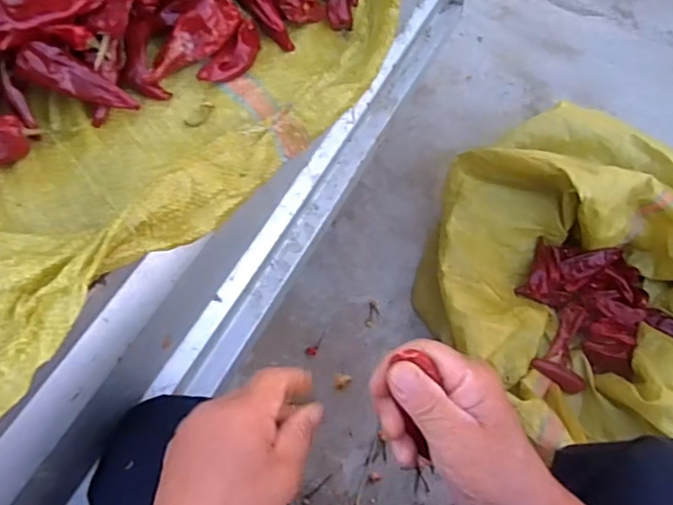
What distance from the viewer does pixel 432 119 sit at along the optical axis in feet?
3.94

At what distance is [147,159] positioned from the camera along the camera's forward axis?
437mm

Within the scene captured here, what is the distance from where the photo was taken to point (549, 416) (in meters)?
0.80

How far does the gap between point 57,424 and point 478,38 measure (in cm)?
119.6

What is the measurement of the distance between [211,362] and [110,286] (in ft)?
0.86

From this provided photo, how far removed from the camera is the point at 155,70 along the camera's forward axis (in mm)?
444

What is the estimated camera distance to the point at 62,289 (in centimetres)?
37.4

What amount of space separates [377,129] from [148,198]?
0.47m

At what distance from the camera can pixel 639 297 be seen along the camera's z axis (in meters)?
0.98

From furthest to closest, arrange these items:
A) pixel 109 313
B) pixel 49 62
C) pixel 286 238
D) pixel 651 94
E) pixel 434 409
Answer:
1. pixel 651 94
2. pixel 286 238
3. pixel 109 313
4. pixel 49 62
5. pixel 434 409

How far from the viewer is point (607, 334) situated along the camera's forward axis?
3.113 ft

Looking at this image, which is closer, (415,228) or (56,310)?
(56,310)

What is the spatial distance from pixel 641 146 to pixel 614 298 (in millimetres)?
311

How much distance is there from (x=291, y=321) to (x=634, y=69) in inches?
40.10

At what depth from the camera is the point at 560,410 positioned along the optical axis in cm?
87.2

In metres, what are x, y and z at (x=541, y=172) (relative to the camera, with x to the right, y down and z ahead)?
(0.344, -0.135, 0.909)

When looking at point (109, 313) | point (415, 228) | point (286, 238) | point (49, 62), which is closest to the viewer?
point (49, 62)

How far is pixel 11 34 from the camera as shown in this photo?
397 mm

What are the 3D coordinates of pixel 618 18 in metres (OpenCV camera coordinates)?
(0.680, -0.562, 1.267)

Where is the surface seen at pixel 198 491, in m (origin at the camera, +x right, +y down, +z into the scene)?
(-0.079, 0.138, 0.344)

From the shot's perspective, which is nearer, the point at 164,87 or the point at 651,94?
the point at 164,87

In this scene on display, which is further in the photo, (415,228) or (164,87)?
(415,228)

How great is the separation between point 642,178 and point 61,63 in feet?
2.74
